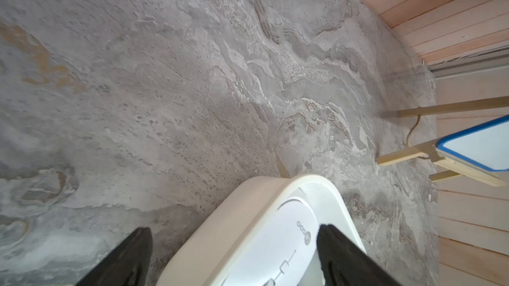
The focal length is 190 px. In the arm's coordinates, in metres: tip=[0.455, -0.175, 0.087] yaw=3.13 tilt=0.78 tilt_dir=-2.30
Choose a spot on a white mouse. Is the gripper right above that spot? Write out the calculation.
White mouse: at (289, 239)
Going straight down, the gripper lands at: (186, 198)
Offset right in the picture ~ 0.071 m
Offset up in the picture ~ -0.032 m
Picture right, in the arm's axes = (cos(yaw), sin(yaw)) = (cos(3.13), sin(3.13)) = (-1.000, 0.012)
Picture up, in the arm's axes = (-sin(yaw), cos(yaw)) = (-0.012, -1.000)
Move = offset right * picture right + offset up * picture up = 0.071 * (-1.000, 0.012) + (-0.032) * (-0.012, -1.000) = (-0.071, 0.033) m
New position = tip + move = (0.455, -0.175) + (-0.071, 0.033) = (0.384, -0.142) m
Distance to move = sqrt((-0.071)**2 + 0.033**2) = 0.078 m
Lined up (within 0.02 m)? 0.078 >= 0.02, so no
